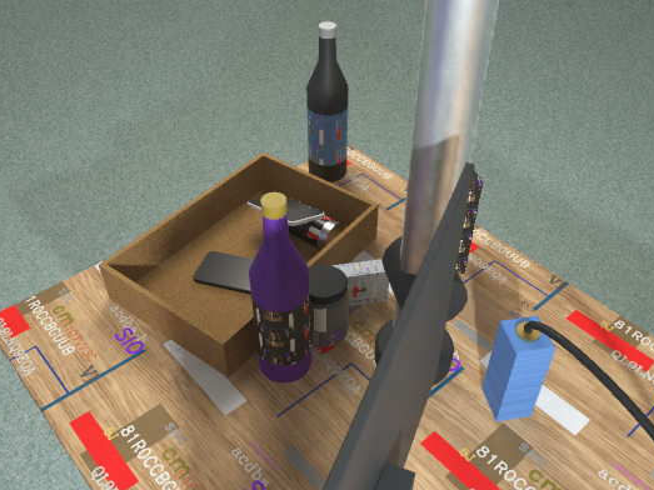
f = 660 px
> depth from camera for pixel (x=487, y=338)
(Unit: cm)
99.5 cm.
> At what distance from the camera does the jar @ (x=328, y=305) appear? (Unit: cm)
92.1 cm.
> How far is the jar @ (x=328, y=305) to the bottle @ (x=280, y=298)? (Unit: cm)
12.1 cm.
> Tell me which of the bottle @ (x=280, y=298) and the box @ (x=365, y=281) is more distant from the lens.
The box.
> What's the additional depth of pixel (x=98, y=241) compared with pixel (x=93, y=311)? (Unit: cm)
111.5 cm.
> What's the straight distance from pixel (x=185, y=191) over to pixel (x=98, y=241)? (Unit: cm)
35.9 cm.
